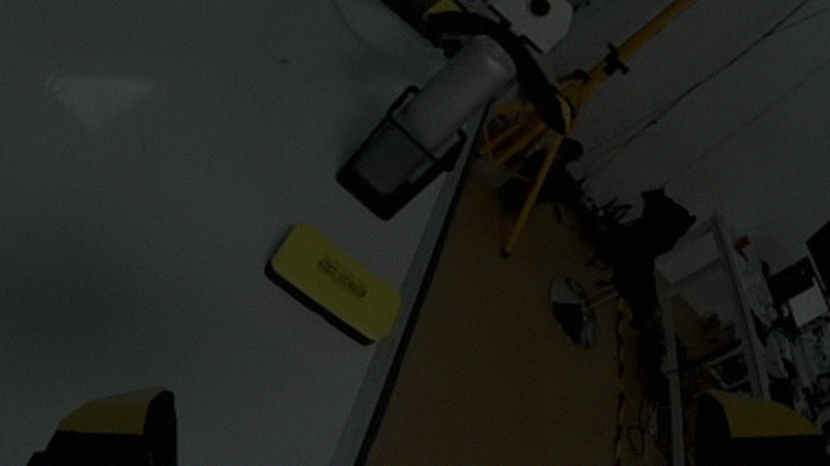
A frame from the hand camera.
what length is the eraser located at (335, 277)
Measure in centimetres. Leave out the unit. 11.4
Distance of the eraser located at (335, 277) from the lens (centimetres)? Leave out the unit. 35.8
